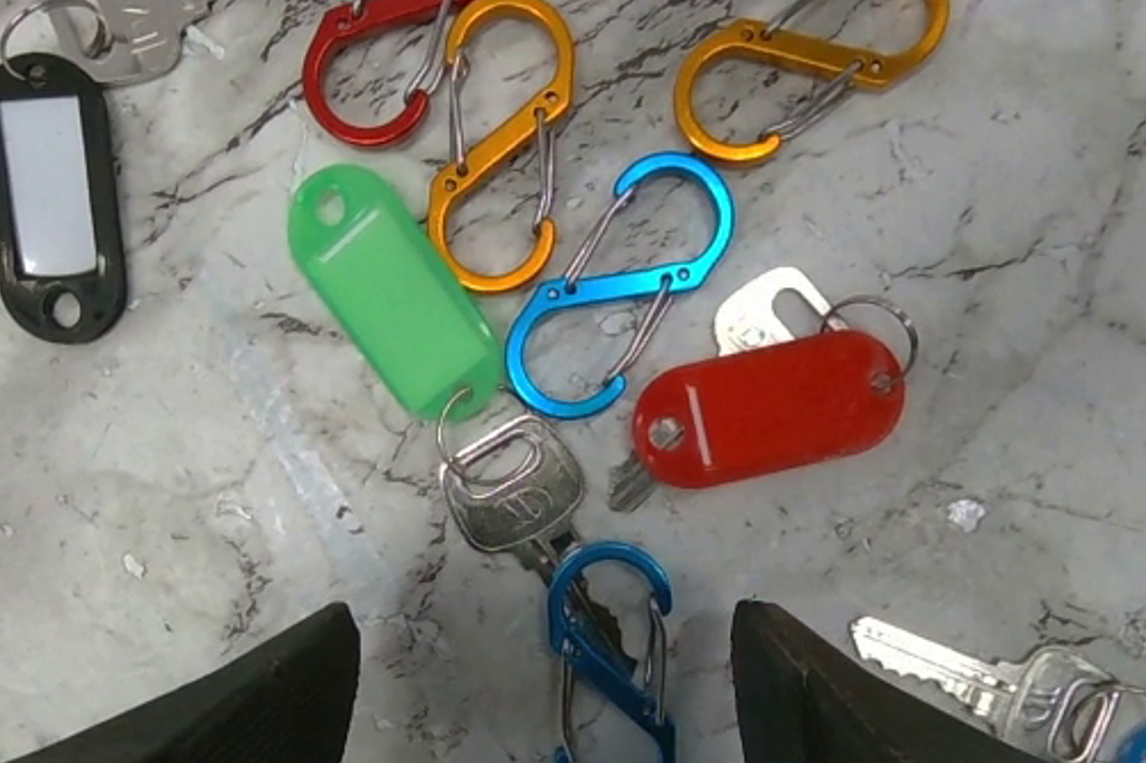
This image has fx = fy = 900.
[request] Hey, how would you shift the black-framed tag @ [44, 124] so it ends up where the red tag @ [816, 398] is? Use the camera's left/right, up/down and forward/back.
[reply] right: 5.3 inches, down: 1.8 inches, forward: 0.1 inches
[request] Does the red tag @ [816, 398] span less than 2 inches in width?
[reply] yes
